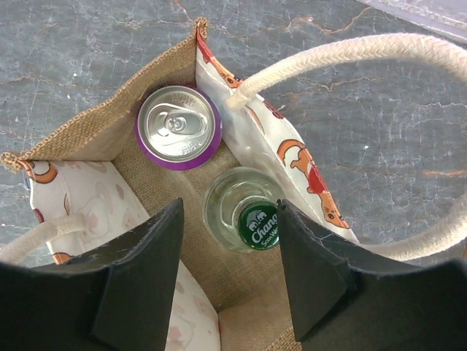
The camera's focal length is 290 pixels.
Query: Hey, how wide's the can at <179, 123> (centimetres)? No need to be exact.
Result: 6 centimetres
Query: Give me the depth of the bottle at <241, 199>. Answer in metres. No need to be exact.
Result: 0.18 metres
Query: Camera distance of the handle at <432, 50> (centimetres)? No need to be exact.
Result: 9 centimetres
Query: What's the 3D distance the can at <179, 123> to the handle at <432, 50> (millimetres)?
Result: 149 millimetres
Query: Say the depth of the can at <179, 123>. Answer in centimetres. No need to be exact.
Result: 20 centimetres
